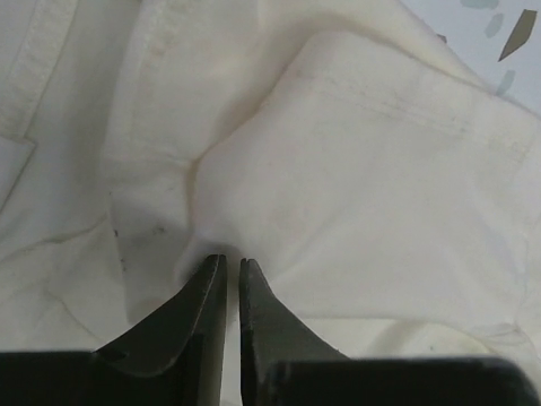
(1) From this vantage point, how far off is point (15, 173)?
Solution: Roughly 14.2cm.
(2) is point (427, 3) closer than 12cm to the camera
True or false?
Solution: false
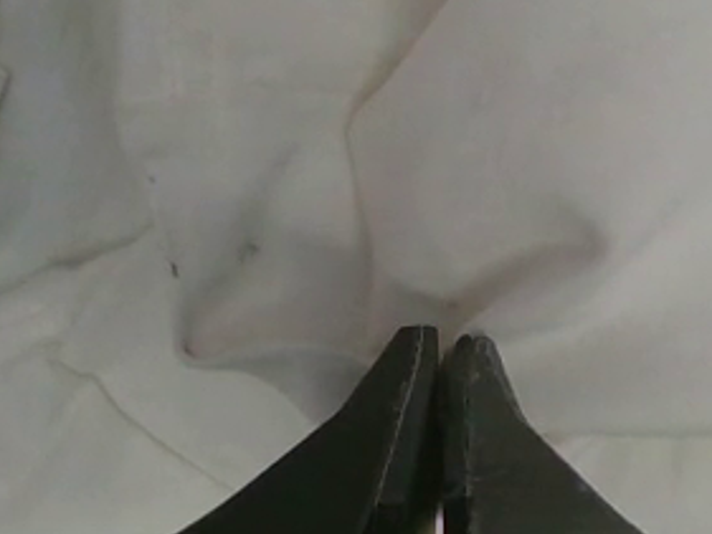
(3) From this vantage point, how far off is point (277, 193)?
Solution: Roughly 17.3cm.
(4) is point (662, 26) closer than 13cm to the camera
True or false?
Solution: false
